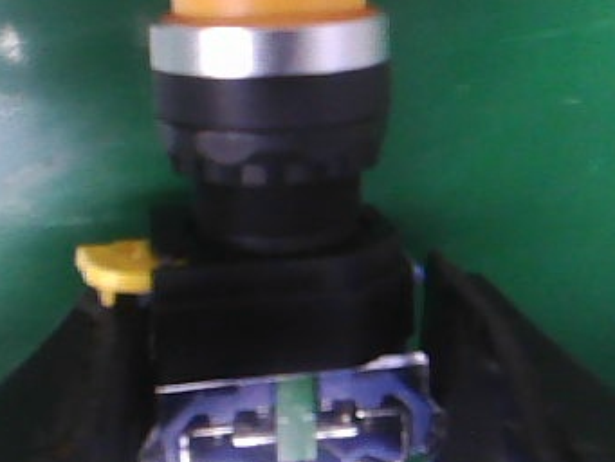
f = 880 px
**Question:** Checking: how far is the point at [321, 31] from my camera right now, in millimetres? Just the number.
**Answer:** 94

**Question:** Checking: how far is the point at [65, 307] from my camera right now, in millimetres? Just the number.
**Answer:** 126

**Question:** Checking: how far is the point at [159, 80] from my camera right now, in millimetres? Just the number.
**Answer:** 102

**Question:** Checking: how far is the point at [123, 49] from my camera right now, in millimetres? Just the number.
**Answer:** 117

**Question:** Checking: how far is the point at [137, 266] from my camera right now, in millimetres? Just the number.
**Answer:** 107

**Question:** Checking: how far is the point at [412, 341] from my camera right now, in millimetres? Just the number.
**Answer:** 124

**Question:** How far into the scene is the point at [608, 267], counting from the camera, in millimetres? Just the number.
**Answer:** 135

